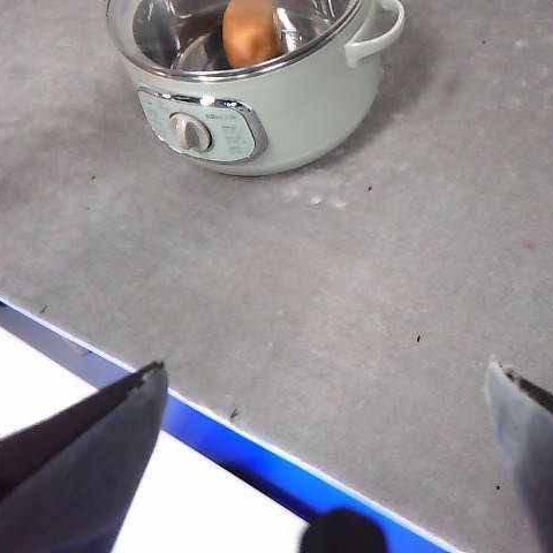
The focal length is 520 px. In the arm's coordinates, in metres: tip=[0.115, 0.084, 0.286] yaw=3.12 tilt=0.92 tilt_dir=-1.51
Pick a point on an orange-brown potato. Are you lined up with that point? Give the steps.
Orange-brown potato: pixel (251, 39)
Spot straight below the gripper: (372, 515)
Offset right in the image ≈ -0.100 m
Offset up in the image ≈ 0.398 m
Image right, in the arm's axes = (cos(yaw), sin(yaw)) = (cos(3.12), sin(3.12)) = (-1.000, 0.022)
Image up, in the arm's axes = (-sin(yaw), cos(yaw)) = (-0.022, -1.000)
Move = offset right · image right + offset up · image up = -0.100 · (-1.000, 0.022) + 0.398 · (-0.022, -1.000) = (0.091, -0.400) m
New position = tip + move = (0.115, 0.084) + (0.091, -0.400) = (0.206, -0.316) m
Distance to move = √(0.091² + (-0.400)²) = 0.410 m
Lined up (within 0.02 m)? 0.410 ≥ 0.02, so no
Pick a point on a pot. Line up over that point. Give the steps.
Pot: pixel (266, 118)
Spot straight below the gripper: (372, 515)
Offset right in the image ≈ -0.080 m
Offset up in the image ≈ 0.301 m
Image right, in the arm's axes = (cos(yaw), sin(yaw)) = (cos(3.12), sin(3.12)) = (-1.000, 0.022)
Image up, in the arm's axes = (-sin(yaw), cos(yaw)) = (-0.022, -1.000)
Move = offset right · image right + offset up · image up = -0.080 · (-1.000, 0.022) + 0.301 · (-0.022, -1.000) = (0.073, -0.303) m
New position = tip + move = (0.115, 0.084) + (0.073, -0.303) = (0.188, -0.219) m
Distance to move = √(0.073² + (-0.303)²) = 0.312 m
Lined up to begin with (within 0.02 m)? 0.312 ≥ 0.02, so no
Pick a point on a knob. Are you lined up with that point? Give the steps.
Knob: pixel (192, 135)
Spot straight below the gripper: (372, 515)
Offset right in the image ≈ -0.146 m
Offset up in the image ≈ 0.295 m
Image right, in the arm's axes = (cos(yaw), sin(yaw)) = (cos(3.12), sin(3.12)) = (-1.000, 0.022)
Image up, in the arm's axes = (-sin(yaw), cos(yaw)) = (-0.022, -1.000)
Move = offset right · image right + offset up · image up = -0.146 · (-1.000, 0.022) + 0.295 · (-0.022, -1.000) = (0.140, -0.298) m
New position = tip + move = (0.115, 0.084) + (0.140, -0.298) = (0.255, -0.214) m
Distance to move = √(0.140² + (-0.298)²) = 0.329 m
Lined up (within 0.02 m)? 0.329 ≥ 0.02, so no
